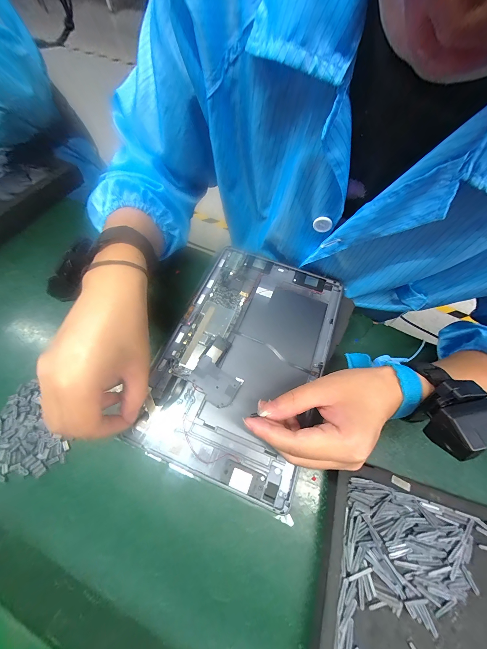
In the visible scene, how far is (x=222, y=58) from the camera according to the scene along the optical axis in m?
0.182

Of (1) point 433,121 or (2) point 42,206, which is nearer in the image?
(1) point 433,121

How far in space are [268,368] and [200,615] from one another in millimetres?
203

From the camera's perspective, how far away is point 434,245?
0.658ft

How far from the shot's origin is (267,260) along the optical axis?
1.023ft

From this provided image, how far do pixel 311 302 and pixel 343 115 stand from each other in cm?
17.5

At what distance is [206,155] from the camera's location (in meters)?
0.269

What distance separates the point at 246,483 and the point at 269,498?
0.023 meters

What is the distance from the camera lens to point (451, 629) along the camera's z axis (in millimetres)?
175

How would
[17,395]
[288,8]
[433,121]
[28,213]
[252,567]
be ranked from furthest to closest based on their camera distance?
[28,213], [17,395], [252,567], [433,121], [288,8]

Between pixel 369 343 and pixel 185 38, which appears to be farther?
pixel 369 343

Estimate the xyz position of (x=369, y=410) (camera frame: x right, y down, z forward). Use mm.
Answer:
(95, 65, 171)

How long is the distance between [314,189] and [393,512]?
30.2cm

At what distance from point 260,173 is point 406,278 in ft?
0.602

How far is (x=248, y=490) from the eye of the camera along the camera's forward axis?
0.648 ft

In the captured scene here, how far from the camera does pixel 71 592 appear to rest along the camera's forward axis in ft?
0.599

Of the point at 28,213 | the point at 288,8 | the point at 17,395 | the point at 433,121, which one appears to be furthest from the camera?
the point at 28,213

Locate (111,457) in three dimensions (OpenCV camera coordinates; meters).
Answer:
(-0.129, 0.130, 0.224)

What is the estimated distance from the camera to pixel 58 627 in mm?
174

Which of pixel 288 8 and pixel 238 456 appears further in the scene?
pixel 238 456

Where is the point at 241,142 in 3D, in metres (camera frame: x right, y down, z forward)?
(-0.002, -0.183, 0.230)

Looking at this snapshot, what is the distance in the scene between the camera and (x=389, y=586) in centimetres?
18.1

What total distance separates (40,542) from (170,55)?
0.431 metres
